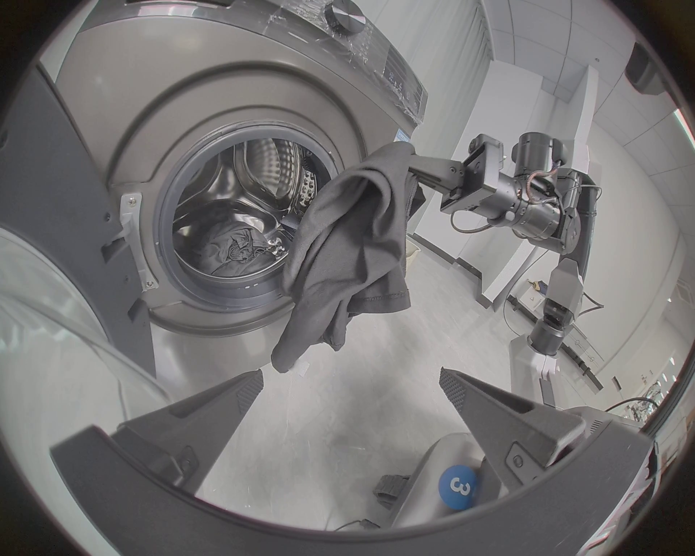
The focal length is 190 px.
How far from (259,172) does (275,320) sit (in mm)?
424

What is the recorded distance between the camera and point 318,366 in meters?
0.64

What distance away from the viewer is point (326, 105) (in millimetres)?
218

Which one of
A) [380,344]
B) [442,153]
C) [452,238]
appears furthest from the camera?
[452,238]

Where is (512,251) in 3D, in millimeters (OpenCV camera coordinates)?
(1507, -238, 1361)

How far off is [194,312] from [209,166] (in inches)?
14.29

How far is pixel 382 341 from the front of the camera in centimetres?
85.0

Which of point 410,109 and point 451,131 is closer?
point 410,109

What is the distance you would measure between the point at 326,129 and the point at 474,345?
4.527 feet

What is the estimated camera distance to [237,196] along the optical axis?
18.55 inches

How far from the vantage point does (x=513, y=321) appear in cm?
165.0

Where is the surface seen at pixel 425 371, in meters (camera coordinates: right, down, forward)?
(0.362, 0.434, 0.779)

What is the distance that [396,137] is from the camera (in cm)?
34.9

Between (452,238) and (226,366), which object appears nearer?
(226,366)

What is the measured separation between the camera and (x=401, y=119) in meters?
0.32

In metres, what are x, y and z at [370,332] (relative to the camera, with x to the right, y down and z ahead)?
(0.110, 0.260, 0.874)

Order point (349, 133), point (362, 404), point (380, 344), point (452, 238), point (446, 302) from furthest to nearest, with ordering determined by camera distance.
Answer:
point (452, 238), point (446, 302), point (380, 344), point (362, 404), point (349, 133)

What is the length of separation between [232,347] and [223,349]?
0.97 inches

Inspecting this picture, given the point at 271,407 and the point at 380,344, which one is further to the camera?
the point at 380,344

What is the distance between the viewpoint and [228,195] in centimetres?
44.9

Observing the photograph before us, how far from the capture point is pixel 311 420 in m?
0.47

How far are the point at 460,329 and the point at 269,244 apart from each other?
4.212 ft

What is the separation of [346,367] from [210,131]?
0.75 metres
